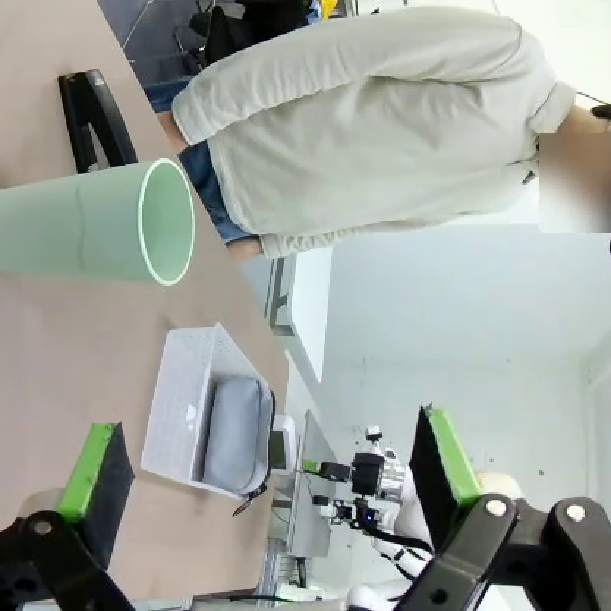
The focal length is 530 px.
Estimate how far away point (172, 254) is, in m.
0.40
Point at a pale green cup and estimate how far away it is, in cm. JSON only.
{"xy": [117, 221], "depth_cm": 32.4}
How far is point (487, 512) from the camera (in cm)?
9.3
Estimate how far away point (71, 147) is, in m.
0.50
